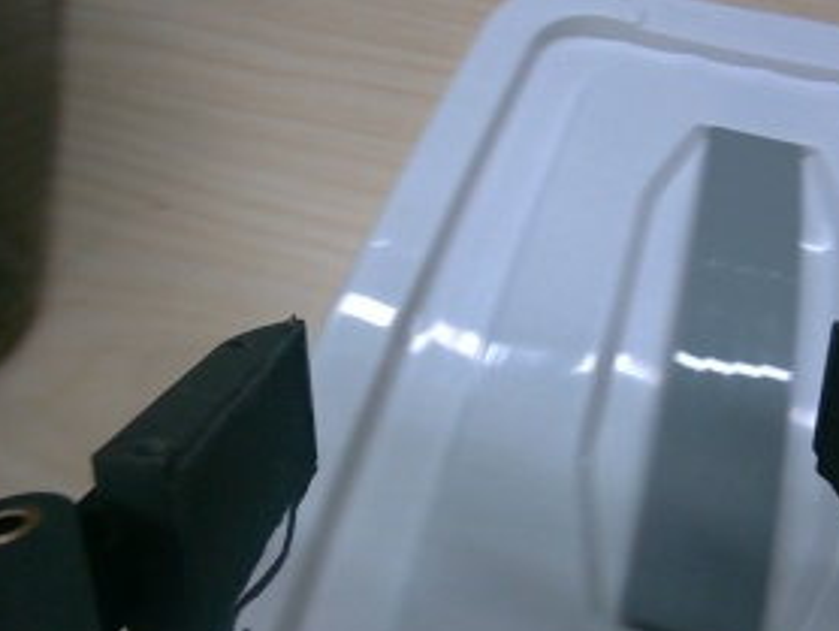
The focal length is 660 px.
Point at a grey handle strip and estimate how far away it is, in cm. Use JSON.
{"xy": [731, 403], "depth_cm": 14.7}
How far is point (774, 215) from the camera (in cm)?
17.1
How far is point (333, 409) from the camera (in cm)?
14.6
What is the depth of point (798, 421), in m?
0.145
